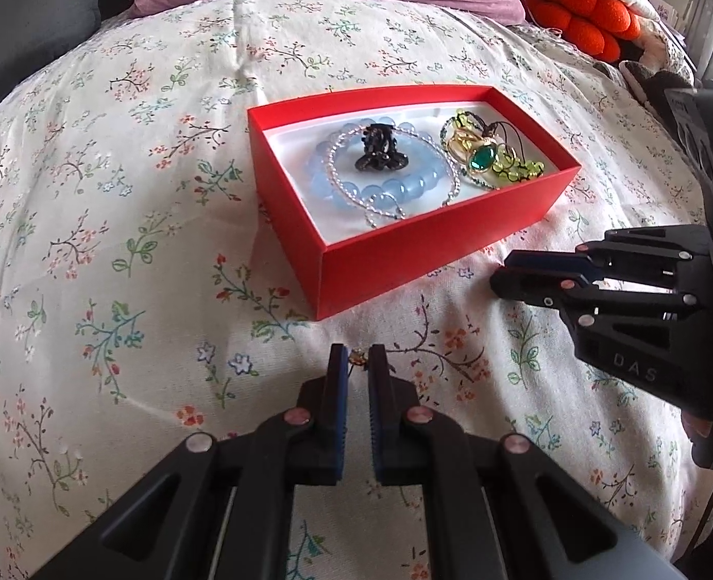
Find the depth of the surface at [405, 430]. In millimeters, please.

roughly 77 millimeters

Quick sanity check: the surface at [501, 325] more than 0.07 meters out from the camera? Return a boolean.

true

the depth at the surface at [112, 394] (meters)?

roughly 0.106 meters

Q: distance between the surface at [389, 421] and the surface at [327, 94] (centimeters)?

roughly 15.1 centimeters

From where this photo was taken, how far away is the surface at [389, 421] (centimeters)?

roughly 8.1 centimeters

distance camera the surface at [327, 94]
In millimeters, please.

roughly 141 millimeters

